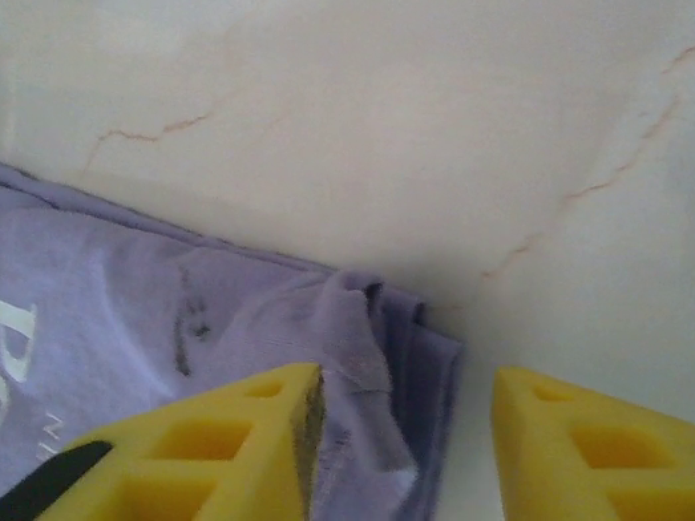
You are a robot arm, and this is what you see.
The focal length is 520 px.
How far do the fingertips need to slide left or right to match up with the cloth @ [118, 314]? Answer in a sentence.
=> Lining my fingers up with the cloth @ [118, 314] takes a sideways move of 9.7 cm left.
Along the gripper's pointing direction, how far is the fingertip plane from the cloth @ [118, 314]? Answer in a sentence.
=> Counting only the direction the gripper points, the cloth @ [118, 314] is ahead of the jaw tips by 6.8 cm.
